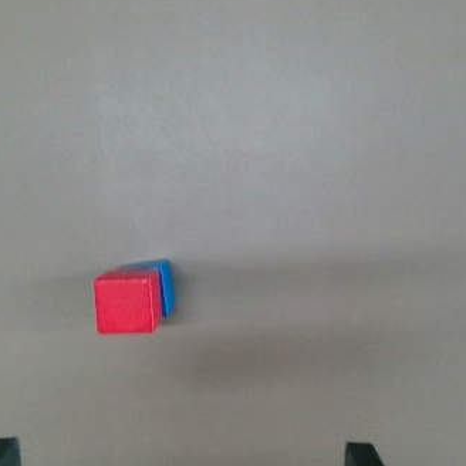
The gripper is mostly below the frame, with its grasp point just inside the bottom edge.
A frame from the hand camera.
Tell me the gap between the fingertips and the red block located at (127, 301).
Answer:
0.311 m from the fingertips.
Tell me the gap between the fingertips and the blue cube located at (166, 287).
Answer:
0.367 m from the fingertips.
